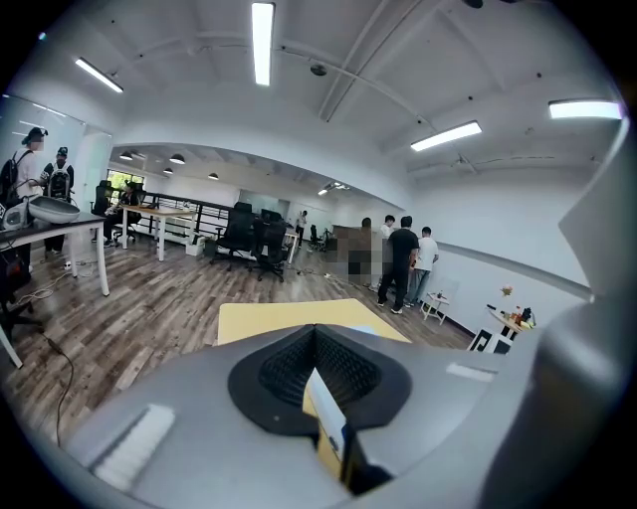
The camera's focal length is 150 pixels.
> What's the z-distance of pixel (217,249) from the camera? No need to be exact.
2.7 m.
> When you look at this picture and think about how far things are from the camera, which would you say is nearer, pixel (417,260) or pixel (360,187)?
Pixel (417,260).
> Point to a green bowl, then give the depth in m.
I'd need a view that shows the green bowl, and this one doesn't.
> Find any table and give the pixel.
(290,321)
